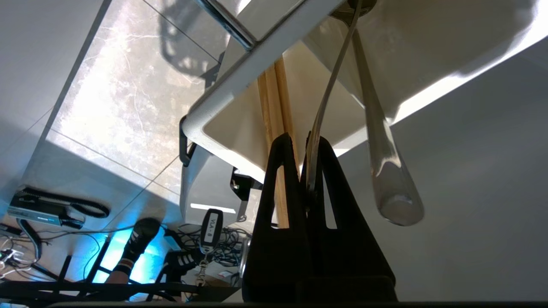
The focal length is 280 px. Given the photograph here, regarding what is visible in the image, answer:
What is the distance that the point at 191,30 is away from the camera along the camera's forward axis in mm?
696

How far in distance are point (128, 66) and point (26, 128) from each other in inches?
19.48

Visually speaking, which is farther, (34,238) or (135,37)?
(34,238)

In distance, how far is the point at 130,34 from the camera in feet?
2.326

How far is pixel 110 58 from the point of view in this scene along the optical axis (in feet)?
2.494

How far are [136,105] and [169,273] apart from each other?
1008mm

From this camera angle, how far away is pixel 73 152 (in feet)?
3.399

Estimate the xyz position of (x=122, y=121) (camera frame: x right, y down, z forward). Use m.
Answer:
(-0.498, -0.119, 0.919)

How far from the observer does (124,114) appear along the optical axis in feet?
2.947

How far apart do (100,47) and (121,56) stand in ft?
0.176

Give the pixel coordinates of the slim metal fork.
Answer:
(315,132)

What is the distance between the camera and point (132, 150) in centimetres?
101.3

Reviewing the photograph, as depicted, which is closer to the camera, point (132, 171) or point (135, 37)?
point (135, 37)

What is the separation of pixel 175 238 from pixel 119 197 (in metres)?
0.367

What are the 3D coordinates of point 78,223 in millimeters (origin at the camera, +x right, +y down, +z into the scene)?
(-947, 321, 1348)

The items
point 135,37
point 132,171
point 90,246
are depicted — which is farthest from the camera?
point 90,246

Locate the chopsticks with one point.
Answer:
(274, 98)

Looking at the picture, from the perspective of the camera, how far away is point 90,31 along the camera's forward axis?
0.702 m

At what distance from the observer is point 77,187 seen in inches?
46.94
